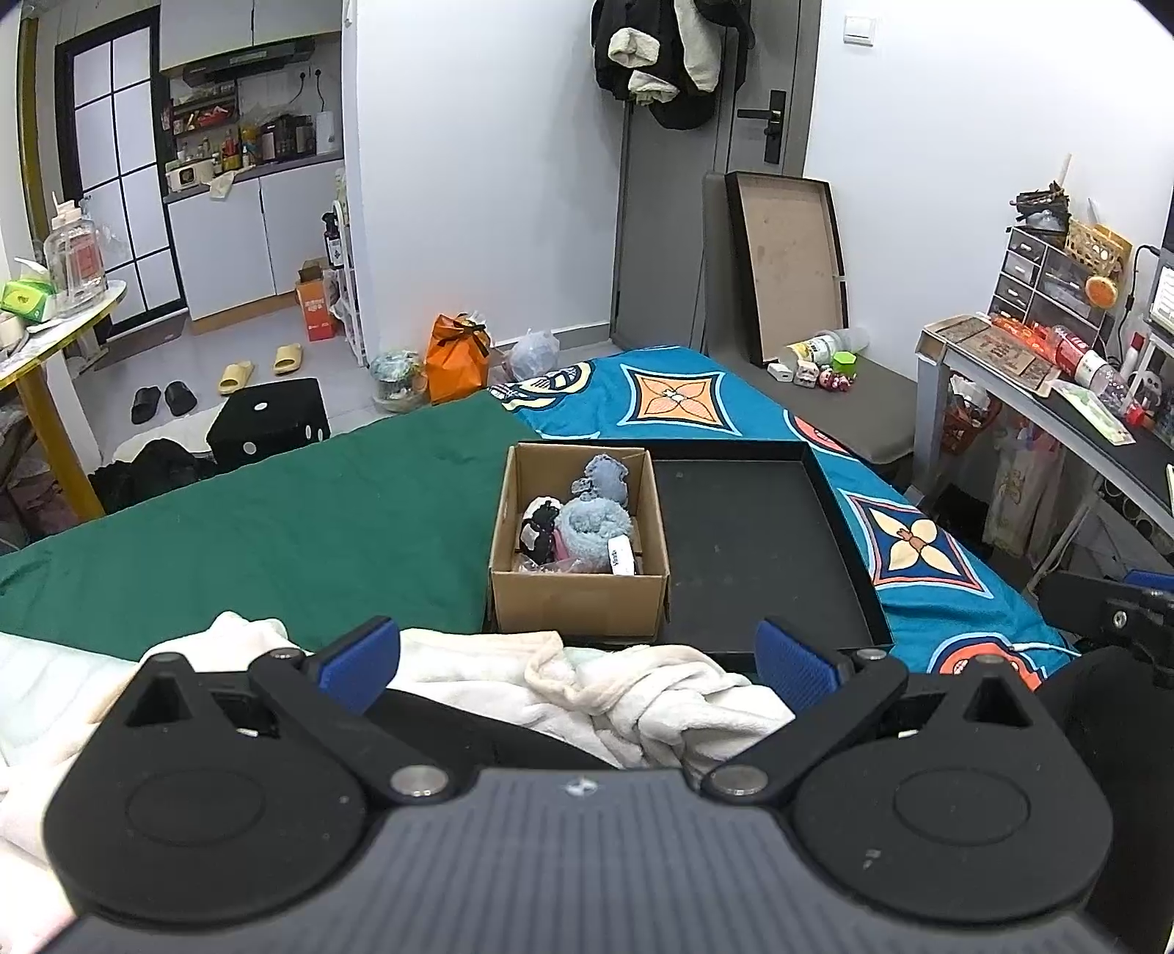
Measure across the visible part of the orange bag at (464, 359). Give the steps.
Actual span ≈ 19.5 cm
Edges: (425, 359), (488, 359)
Span in pixels = 488 − 425 = 63 px
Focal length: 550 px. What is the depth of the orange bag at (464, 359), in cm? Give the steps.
Depth = focal length × actual span / span in pixels = 550 × 19.5 / 63 = 170.2 cm
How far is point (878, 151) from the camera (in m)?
0.906
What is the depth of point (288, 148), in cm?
208.0
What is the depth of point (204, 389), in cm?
177.1
